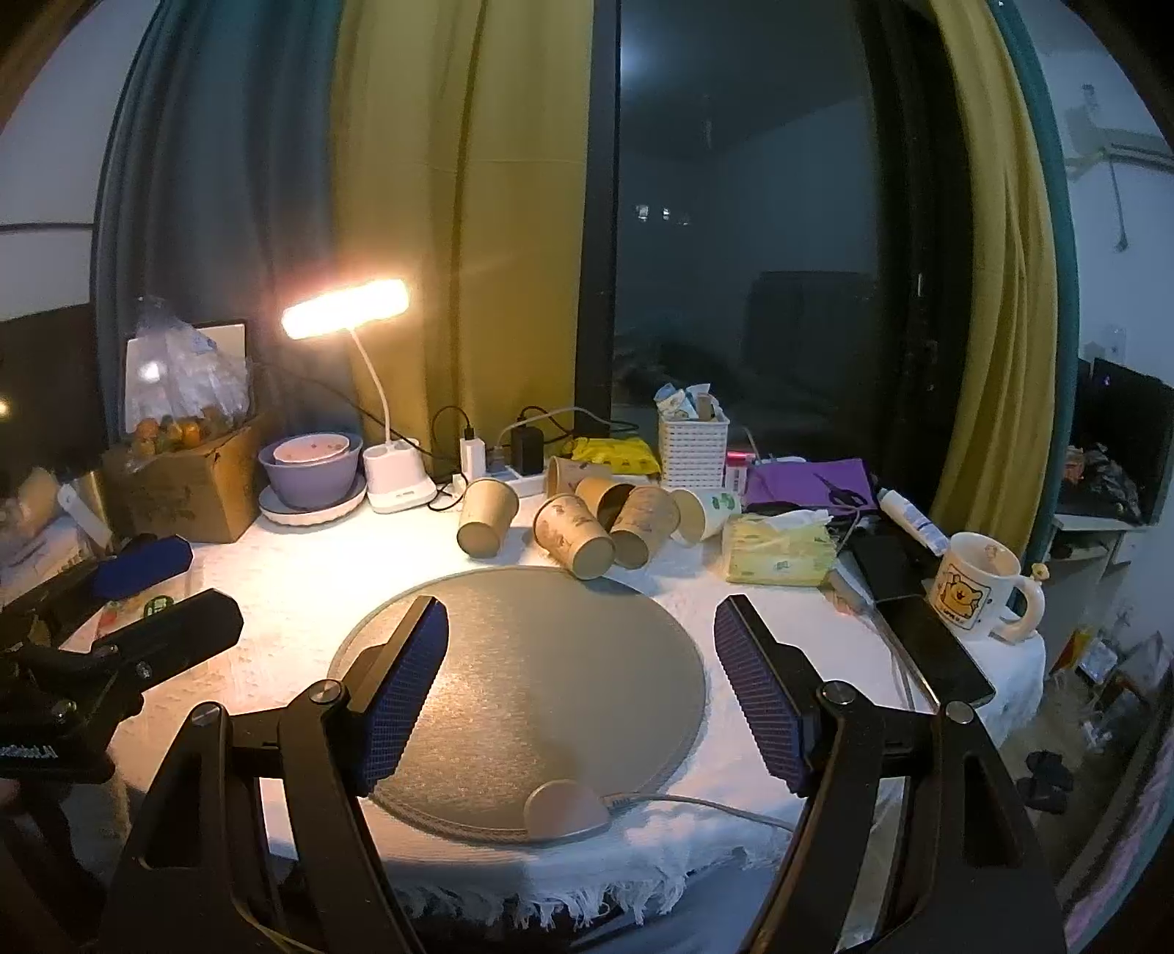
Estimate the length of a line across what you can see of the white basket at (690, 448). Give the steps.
True size ≈ 10.3 cm
Opposite edges: (659, 453), (725, 453)
Size in pixels = 725 - 659 = 66 px
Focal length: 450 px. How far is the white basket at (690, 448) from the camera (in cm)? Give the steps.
Depth = focal length · true size / size in pixels = 450 · 10.3 / 66 = 70.2 cm
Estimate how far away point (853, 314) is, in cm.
93.5
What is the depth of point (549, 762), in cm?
26.4
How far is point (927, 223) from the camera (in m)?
0.721
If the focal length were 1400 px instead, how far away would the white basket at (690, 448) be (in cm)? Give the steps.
Depth = focal length · true size / size in pixels = 1400 · 10.3 / 66 = 218.5 cm
